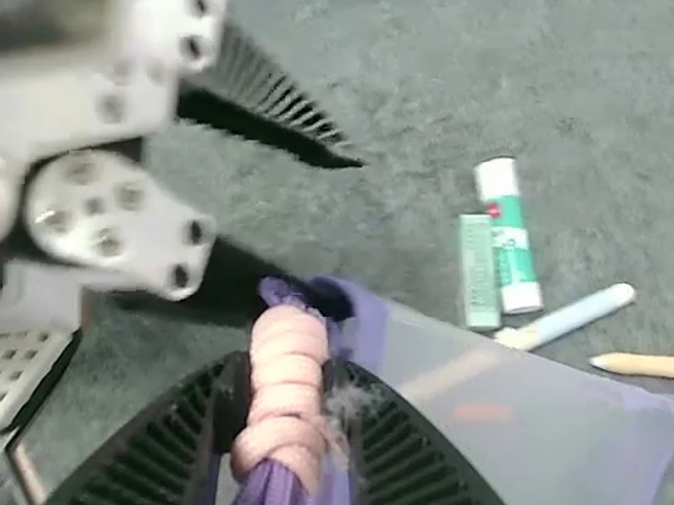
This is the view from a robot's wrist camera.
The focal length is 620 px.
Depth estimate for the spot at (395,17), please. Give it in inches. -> Close to 15 inches.
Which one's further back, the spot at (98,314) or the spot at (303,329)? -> The spot at (98,314), I'd say.
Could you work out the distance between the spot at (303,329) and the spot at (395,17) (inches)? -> About 12 inches.
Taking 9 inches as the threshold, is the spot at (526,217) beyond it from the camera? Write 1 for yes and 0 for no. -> 1
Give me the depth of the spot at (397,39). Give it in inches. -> About 15 inches.
